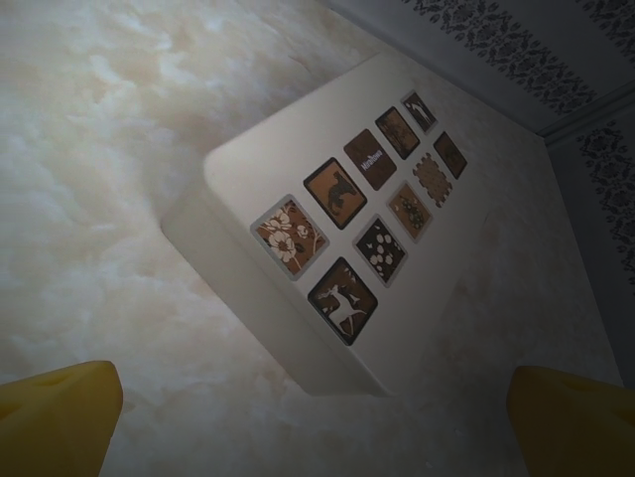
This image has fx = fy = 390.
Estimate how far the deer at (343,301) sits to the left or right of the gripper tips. right 1.7 centimetres
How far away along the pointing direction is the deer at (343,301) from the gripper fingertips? 11.9 centimetres
